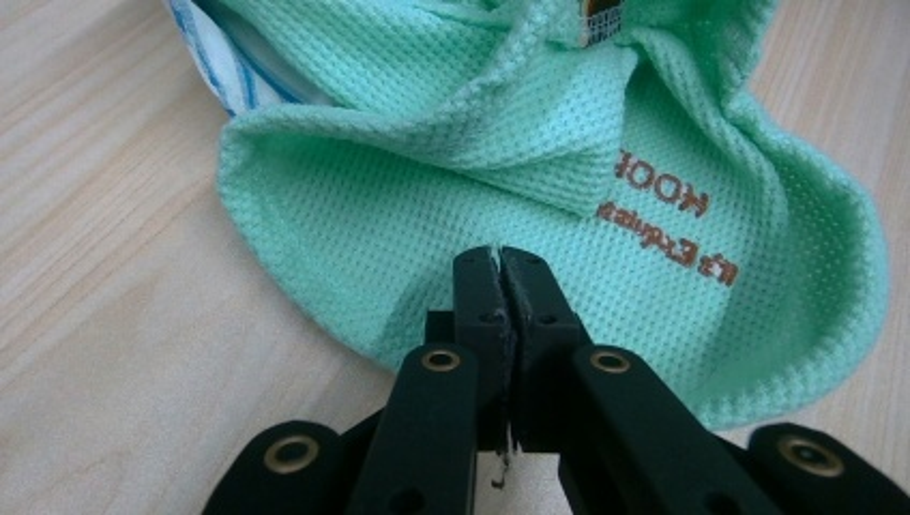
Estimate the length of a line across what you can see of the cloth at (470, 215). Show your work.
Physical span ≈ 14.5 cm
Endpoints: (232, 215), (876, 215)
Span in the image = 876 - 232 = 644 px
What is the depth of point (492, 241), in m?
0.10
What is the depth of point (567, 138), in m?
0.10
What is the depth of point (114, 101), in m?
0.12
